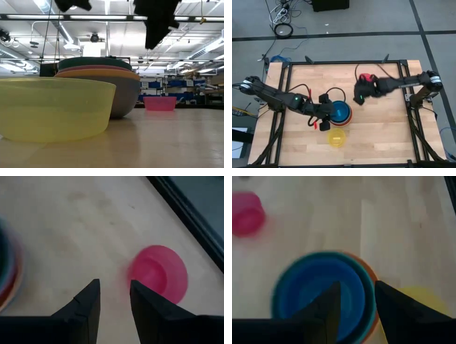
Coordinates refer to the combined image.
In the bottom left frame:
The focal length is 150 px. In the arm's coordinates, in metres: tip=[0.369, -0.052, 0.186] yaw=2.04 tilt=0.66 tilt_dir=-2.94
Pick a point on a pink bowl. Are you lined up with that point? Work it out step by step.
Pink bowl: at (158, 274)
Going straight down, the gripper lands at: (84, 297)
Offset right in the image ≈ 0.163 m
Offset up in the image ≈ 0.050 m
Image right, in the arm's axes = (cos(yaw), sin(yaw)) = (cos(2.04), sin(2.04)) = (-0.452, 0.892)
Image up, in the arm's axes = (-sin(yaw), cos(yaw)) = (-0.892, -0.452)
Move = offset right × image right + offset up × image up = 0.163 × (-0.452, 0.892) + 0.050 × (-0.892, -0.452) = (-0.118, 0.123) m
Goal = tip + move = (0.369, -0.052) + (-0.118, 0.123) = (0.251, 0.071) m
Length of the move = √((-0.118)² + 0.123²) = 0.170 m
Lined up (within 0.02 m)? 0.170 ≥ 0.02, so no
